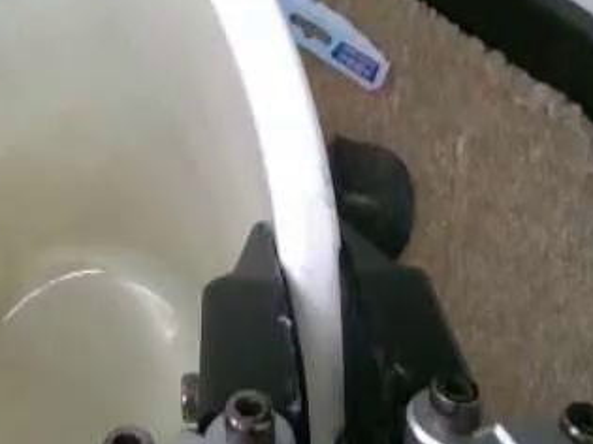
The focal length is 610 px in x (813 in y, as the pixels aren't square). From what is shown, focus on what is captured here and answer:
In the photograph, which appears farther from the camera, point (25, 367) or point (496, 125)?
point (496, 125)

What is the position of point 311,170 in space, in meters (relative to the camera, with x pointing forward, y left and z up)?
(0.124, -0.003, 0.008)

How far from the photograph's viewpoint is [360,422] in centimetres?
10.6

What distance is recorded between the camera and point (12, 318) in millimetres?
247

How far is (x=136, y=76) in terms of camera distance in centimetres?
18.6

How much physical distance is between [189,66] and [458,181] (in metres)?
0.24

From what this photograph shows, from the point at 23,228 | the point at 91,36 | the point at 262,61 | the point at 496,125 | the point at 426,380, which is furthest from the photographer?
the point at 496,125

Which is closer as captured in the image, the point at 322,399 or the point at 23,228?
the point at 322,399

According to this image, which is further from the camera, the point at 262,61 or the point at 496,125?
the point at 496,125

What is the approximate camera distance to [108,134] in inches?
8.23

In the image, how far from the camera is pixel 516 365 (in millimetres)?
350

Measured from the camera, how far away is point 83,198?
231mm

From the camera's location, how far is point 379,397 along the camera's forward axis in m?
0.10

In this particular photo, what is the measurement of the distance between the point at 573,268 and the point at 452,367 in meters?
0.29

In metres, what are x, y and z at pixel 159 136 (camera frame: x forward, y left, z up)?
(0.198, 0.045, 0.021)

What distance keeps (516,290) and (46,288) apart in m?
0.25

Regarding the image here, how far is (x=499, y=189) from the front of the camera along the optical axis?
1.219 feet

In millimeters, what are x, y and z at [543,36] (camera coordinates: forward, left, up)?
(363, -138, 78)

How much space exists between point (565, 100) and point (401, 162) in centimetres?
9.9

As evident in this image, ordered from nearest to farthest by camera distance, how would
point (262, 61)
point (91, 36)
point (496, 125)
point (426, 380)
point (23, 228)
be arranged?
point (426, 380) < point (262, 61) < point (91, 36) < point (23, 228) < point (496, 125)

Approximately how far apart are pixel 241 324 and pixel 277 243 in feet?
0.07

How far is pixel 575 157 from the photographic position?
373mm

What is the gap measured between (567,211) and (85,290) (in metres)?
0.27
